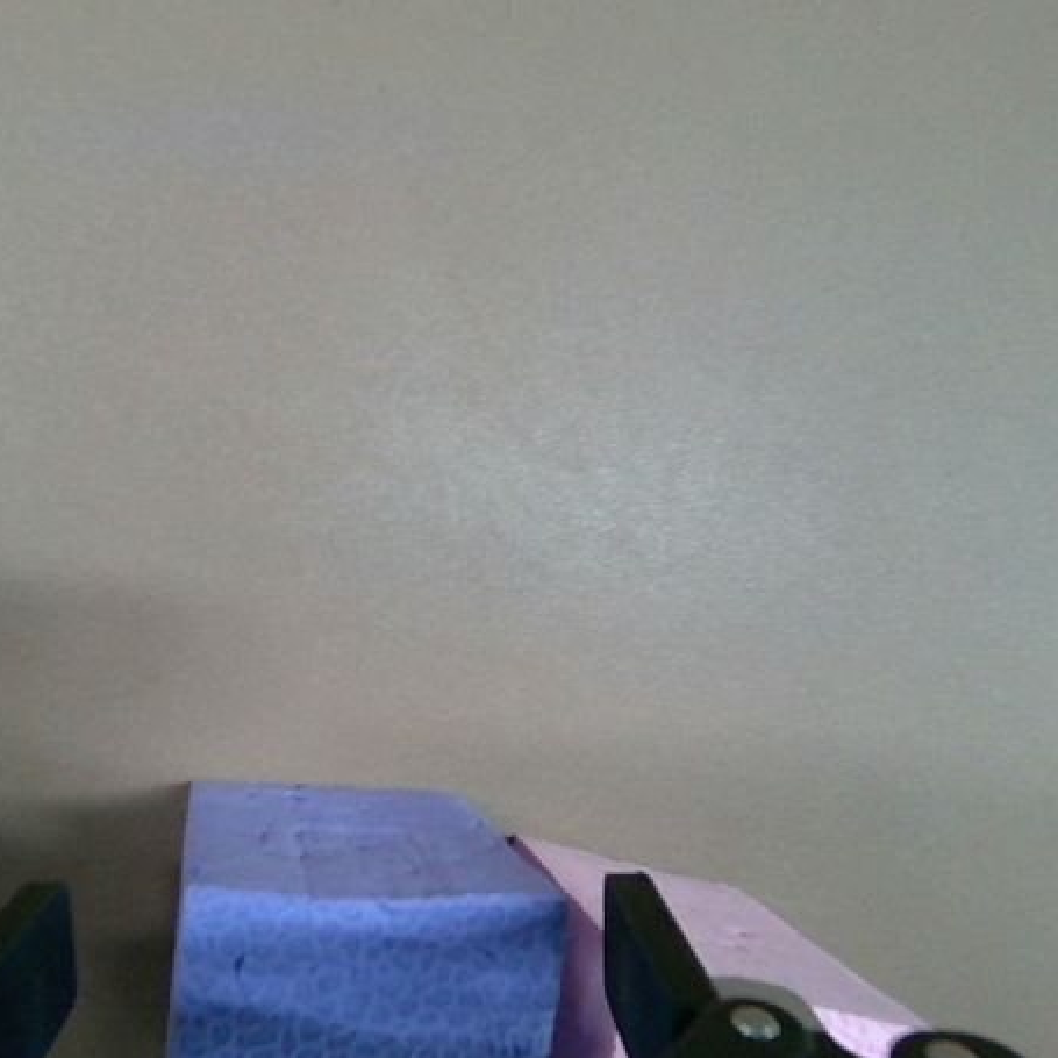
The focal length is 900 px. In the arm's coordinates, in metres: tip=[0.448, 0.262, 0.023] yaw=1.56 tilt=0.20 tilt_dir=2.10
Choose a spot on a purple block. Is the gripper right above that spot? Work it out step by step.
Purple block: at (359, 977)
Going straight down, the gripper lands at: (339, 889)
Offset right in the picture ~ -0.001 m
Offset up in the picture ~ -0.001 m
Picture right, in the arm's axes = (cos(yaw), sin(yaw)) = (cos(1.56), sin(1.56)) = (0.011, 1.000)
Picture up, in the arm's axes = (-sin(yaw), cos(yaw)) = (-1.000, 0.011)
Move = offset right * picture right + offset up * picture up = -0.001 * (0.011, 1.000) + (-0.001) * (-1.000, 0.011) = (0.001, -0.001) m
Goal = tip + move = (0.448, 0.262) + (0.001, -0.001) = (0.449, 0.261) m
Length of the move = sqrt(0.001**2 + (-0.001)**2) = 0.001 m
Lined up (within 0.02 m)? 0.001 < 0.02, so yes
